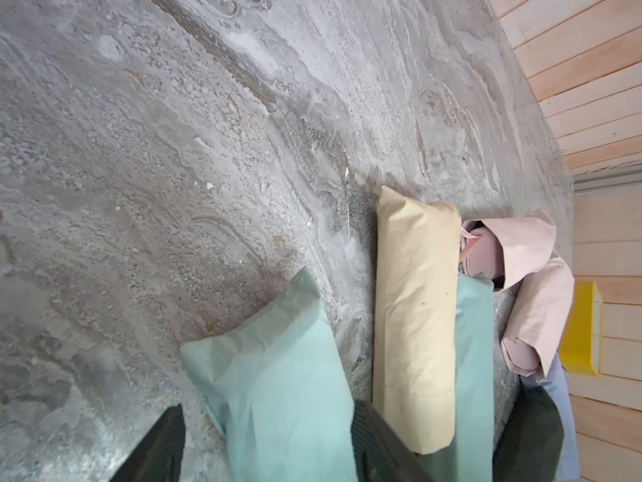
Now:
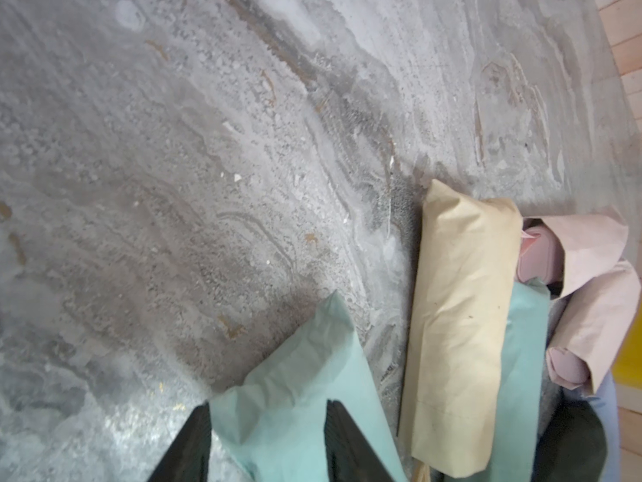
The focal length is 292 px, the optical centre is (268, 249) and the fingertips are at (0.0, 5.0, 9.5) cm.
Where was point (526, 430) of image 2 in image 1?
[484, 410]
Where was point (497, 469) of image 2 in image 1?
[461, 447]
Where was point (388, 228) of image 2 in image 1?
[347, 230]
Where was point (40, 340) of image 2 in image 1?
[27, 335]
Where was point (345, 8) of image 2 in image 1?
[297, 44]
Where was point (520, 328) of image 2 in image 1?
[470, 316]
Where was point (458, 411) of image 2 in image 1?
[420, 391]
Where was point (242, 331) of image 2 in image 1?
[219, 325]
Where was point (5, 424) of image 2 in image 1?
out of view
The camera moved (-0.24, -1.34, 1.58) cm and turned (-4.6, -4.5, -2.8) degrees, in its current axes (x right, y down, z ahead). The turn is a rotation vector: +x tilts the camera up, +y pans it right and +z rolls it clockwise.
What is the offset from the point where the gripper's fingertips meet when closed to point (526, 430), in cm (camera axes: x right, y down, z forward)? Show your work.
Same point in image 1: (484, 410)
Lens distortion: small
Corrected for the turn = (484, 410) rotated by (4.6, 4.5, 2.8) degrees = (503, 400)
Shift in y = 400 - 430 = -30 px
Pixels from centre = 400 - 249 = 151 px
Depth = (focal length * move down - pixels from centre * move ahead) / shift = (292 * (-1.34) - 151 * 1.58) / (-30) = (-391.28 - 238.58) / (-30) = -629.86 / (-30) = 21.0 cm
Right of the camera: about 18.7 cm
Down from the camera: about 12.2 cm
From the fingertips = (right, down, depth) - fingertips = (18.7, 12.2, 21.0) - (0.0, 5.0, 9.5) = (18.7, 7.2, 11.5) cm
Would the fingertips close on that exact spot? no
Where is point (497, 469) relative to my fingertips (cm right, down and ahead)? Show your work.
Same point in image 1: (461, 447)
Lens distortion: small
Corrected for the turn = (461, 447) rotated by (4.6, 4.5, 2.8) degrees = (475, 434)
Shift in y = 434 - 469 = -35 px
Pixels from centre = 434 - 249 = 185 px
Depth = (focal length * move down - pixels from centre * move ahead) / shift = (292 * (-1.34) - 185 * 1.58) / (-35) = (-391.28 - 292.3) / (-35) = -683.58 / (-35) = 19.5 cm
Right of the camera: about 15.4 cm
Down from the camera: about 13.7 cm
From the fingertips = (right, down, depth) - fingertips = (15.4, 13.7, 19.5) - (0.0, 5.0, 9.5) = (15.4, 8.7, 10.0) cm
Would the fingertips close on that exact spot? no
